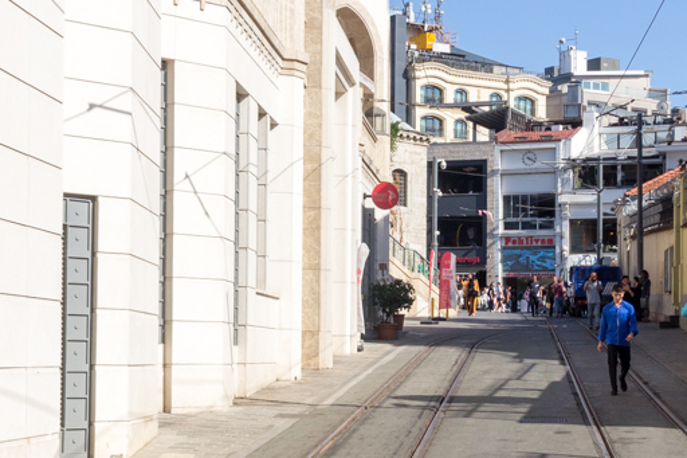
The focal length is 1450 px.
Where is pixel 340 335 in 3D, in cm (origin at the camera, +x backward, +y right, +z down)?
(-3076, -7, 225)

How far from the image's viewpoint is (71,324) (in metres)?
15.0

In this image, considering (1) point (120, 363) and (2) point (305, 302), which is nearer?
(1) point (120, 363)

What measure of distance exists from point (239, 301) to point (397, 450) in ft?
21.8

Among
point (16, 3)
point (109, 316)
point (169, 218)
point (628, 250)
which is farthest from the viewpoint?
point (628, 250)

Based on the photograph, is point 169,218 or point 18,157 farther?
point 169,218

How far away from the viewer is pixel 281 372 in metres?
24.8

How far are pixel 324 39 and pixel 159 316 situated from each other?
10352 millimetres

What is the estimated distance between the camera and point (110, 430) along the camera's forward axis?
15.2m

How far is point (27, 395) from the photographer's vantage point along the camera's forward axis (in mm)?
12191

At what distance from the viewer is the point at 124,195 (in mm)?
15302

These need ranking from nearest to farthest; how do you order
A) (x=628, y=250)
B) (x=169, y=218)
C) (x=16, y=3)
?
1. (x=16, y=3)
2. (x=169, y=218)
3. (x=628, y=250)

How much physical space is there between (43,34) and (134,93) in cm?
286

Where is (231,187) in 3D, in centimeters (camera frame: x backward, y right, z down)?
(-2027, -153, -56)

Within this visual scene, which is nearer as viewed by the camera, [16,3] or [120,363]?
[16,3]

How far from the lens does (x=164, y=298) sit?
61.9 ft

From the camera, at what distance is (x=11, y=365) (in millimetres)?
11833

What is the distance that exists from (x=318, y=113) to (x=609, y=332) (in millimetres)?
7777

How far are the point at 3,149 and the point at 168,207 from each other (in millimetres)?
7114

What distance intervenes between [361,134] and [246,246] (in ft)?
43.9

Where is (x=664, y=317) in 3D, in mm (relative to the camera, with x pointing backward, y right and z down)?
(-45183, 10175, 2794)

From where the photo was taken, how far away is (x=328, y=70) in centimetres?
2754

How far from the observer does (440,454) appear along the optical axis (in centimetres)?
1510
